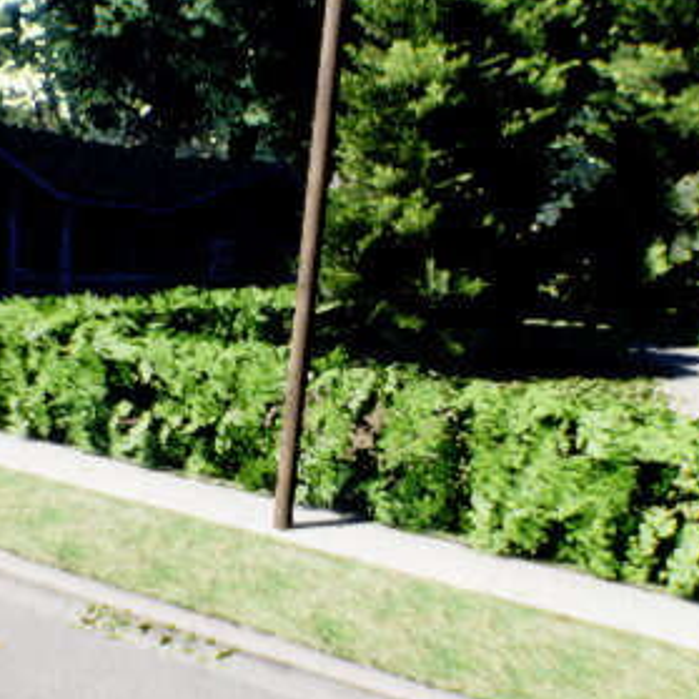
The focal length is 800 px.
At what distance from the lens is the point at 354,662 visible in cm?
613

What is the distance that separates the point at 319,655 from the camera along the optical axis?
20.2 ft

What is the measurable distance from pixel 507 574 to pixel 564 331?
102ft

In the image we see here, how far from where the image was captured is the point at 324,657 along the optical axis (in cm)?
615

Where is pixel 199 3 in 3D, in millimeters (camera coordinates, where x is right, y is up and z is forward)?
(-7016, 15642, 36973)

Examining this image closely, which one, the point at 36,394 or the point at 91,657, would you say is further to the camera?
the point at 36,394

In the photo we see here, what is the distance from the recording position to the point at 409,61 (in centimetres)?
1985

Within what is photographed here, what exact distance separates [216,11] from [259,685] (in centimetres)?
3309

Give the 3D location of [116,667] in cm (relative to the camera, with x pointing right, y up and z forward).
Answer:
(-177, -240, 580)

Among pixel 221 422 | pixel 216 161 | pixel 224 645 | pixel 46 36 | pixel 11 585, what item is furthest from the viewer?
pixel 46 36

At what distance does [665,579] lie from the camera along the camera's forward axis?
8.81 metres

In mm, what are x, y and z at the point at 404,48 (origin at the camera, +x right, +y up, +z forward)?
(1186, 6920, 19137)

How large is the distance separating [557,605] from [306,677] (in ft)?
9.33

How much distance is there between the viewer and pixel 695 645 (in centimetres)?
725

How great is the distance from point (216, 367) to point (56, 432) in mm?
3454

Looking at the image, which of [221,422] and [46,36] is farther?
[46,36]

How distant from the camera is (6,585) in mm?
6844

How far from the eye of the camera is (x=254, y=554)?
26.0ft

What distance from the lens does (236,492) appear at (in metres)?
9.76

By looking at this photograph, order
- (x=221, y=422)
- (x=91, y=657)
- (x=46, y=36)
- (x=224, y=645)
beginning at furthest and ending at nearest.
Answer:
(x=46, y=36), (x=221, y=422), (x=224, y=645), (x=91, y=657)

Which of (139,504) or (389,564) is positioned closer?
(389,564)

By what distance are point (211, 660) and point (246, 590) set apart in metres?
1.07

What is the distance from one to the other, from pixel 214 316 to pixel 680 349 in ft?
84.1
